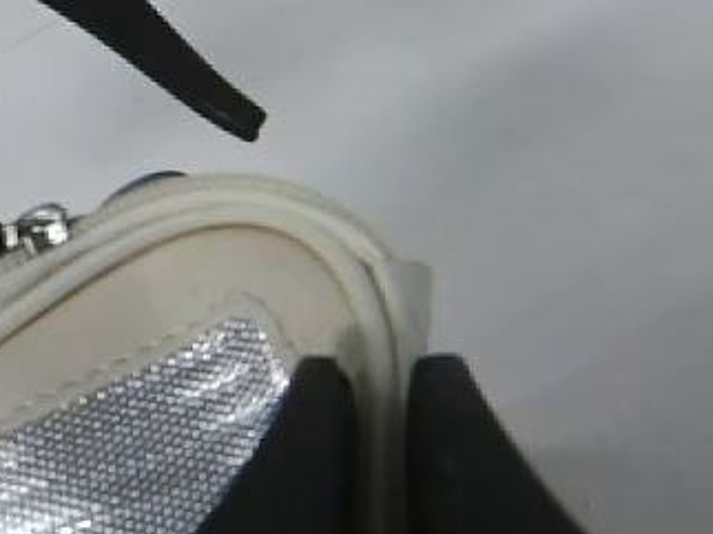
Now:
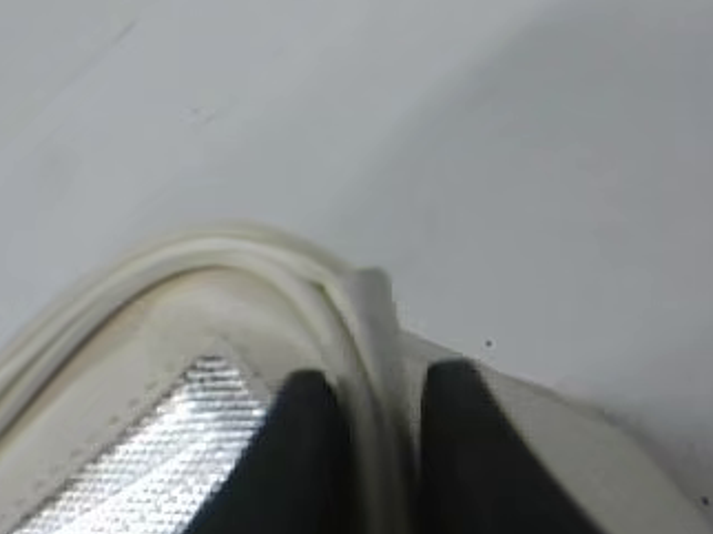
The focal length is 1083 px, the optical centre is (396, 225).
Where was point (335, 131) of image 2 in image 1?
[292, 127]
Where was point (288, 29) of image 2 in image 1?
[257, 18]
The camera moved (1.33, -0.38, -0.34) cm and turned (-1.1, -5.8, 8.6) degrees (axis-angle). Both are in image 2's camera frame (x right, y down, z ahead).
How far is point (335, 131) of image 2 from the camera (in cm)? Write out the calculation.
In image 1: (292, 127)
Lens distortion: small
Without the rotation = (292, 127) rotated by (1.1, 5.8, -8.6) degrees = (386, 115)
Disparity in x = 386 - 335 = 51 px
Pixels from centre = 386 - 396 = -10 px
Depth = (focal length · move right - pixels from centre · move ahead) / disparity = (1083 · 1.33 - (-10) · (-0.34)) / 51 = (1440.39 - 3.4) / 51 = 1436.99 / 51 = 28.2 cm
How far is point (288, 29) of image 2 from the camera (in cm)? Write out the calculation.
In image 1: (257, 18)
Lens distortion: small
Without the rotation = (257, 18) rotated by (1.1, 5.8, -8.6) degrees = (336, 13)
Disparity in x = 336 - 288 = 48 px
Pixels from centre = 336 - 396 = -60 px
Depth = (focal length · move right - pixels from centre · move ahead) / disparity = (1083 · 1.33 - (-60) · (-0.34)) / 48 = (1440.39 - 20.4) / 48 = 1419.99 / 48 = 29.6 cm
